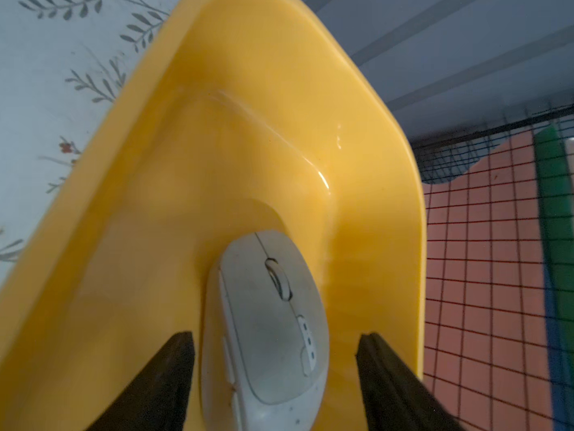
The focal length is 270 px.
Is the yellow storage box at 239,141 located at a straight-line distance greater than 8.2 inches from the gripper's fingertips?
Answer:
no
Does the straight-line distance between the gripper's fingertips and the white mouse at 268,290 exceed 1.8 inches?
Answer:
no
